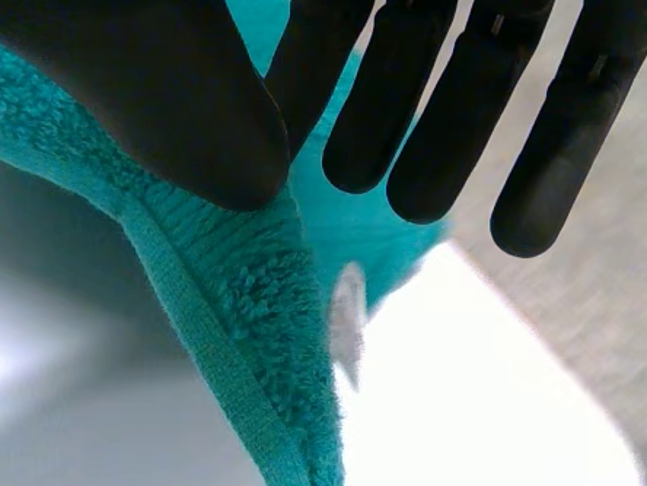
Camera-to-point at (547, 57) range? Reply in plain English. About 51.2 centimetres.
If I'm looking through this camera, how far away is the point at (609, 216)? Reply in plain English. Approximately 51.8 centimetres.
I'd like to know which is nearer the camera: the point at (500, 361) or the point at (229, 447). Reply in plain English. The point at (229, 447), by the look of it.
